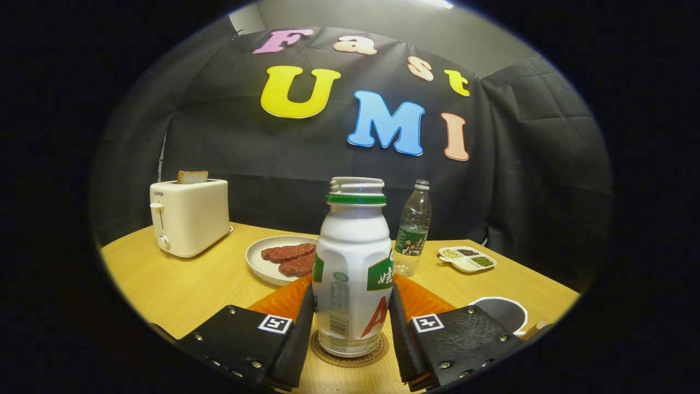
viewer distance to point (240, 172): 57 cm.
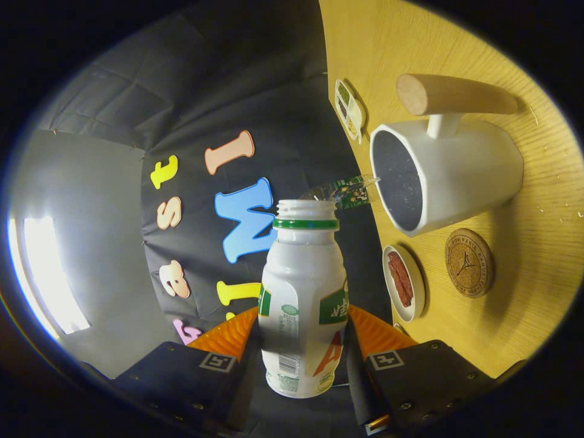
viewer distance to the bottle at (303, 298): 9 cm.
